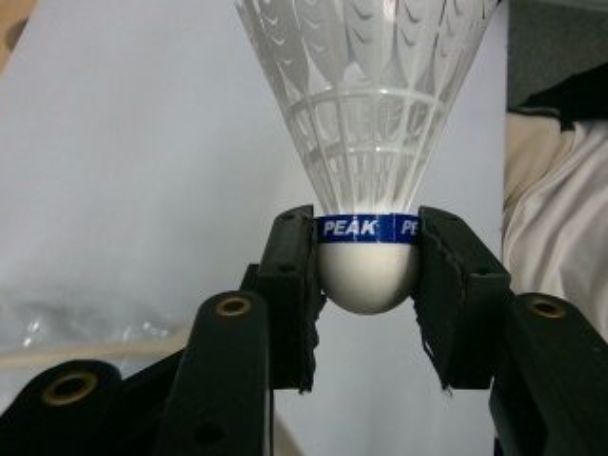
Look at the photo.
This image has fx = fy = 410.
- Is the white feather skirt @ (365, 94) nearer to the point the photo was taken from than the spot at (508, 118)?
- Yep.
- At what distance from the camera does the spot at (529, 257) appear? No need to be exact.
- Roughly 38 centimetres.
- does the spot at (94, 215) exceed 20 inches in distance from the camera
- Nope.
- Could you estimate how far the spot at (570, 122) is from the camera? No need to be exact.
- Roughly 47 centimetres.
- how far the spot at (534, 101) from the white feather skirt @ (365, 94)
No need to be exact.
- Roughly 53 centimetres.
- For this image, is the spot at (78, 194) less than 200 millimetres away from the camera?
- Nope.
